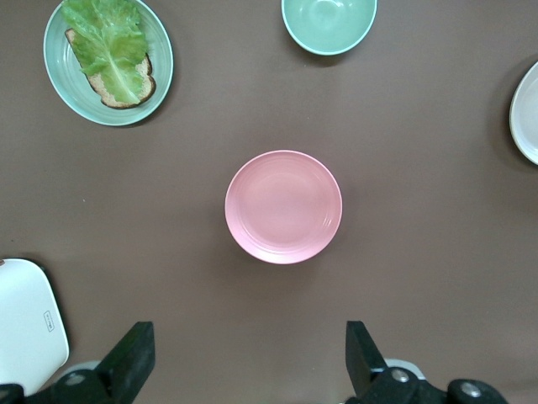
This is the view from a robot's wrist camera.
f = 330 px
How much is the distance from the pink plate at x=282, y=206 to the green bowl at x=328, y=27?
1: 14 cm
2: 29 cm
Answer: 2
